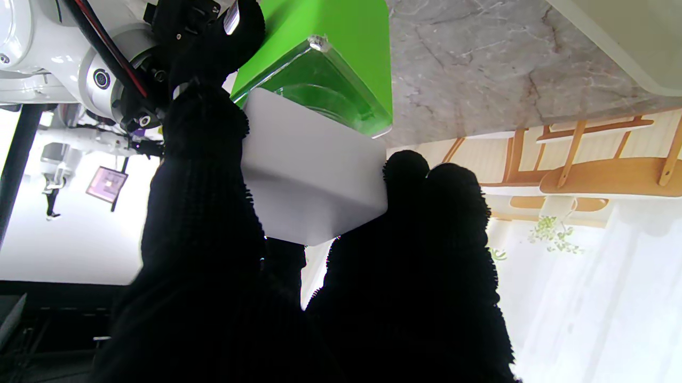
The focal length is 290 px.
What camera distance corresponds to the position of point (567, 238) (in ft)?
1.309

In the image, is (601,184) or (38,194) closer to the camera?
(601,184)

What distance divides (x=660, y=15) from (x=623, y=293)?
0.895 ft

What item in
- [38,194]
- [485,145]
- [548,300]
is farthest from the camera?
[38,194]

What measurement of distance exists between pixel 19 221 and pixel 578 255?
136.71 inches

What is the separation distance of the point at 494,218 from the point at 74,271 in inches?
145.51

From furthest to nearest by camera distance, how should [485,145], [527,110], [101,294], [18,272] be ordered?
1. [101,294]
2. [18,272]
3. [485,145]
4. [527,110]

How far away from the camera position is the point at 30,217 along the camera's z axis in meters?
2.277

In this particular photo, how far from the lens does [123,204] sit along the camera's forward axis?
2584 mm

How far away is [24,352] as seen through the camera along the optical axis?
8.458ft

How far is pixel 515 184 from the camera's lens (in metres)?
0.524

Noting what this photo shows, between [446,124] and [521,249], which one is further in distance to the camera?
[446,124]

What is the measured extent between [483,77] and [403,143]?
42.1 cm

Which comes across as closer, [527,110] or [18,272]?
[527,110]

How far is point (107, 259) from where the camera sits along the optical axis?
2.823m

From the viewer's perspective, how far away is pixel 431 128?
661mm

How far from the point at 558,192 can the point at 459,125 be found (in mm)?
228

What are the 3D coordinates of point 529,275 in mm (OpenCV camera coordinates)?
(268, 119, 419)

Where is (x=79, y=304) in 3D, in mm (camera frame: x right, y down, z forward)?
(-2763, 1201, 2950)

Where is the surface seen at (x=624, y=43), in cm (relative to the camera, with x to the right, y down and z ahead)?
(23.0, -12.0, 23.9)

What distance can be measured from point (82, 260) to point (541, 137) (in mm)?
3660

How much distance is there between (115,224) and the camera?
2.648 metres

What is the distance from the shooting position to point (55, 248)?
2.519 meters
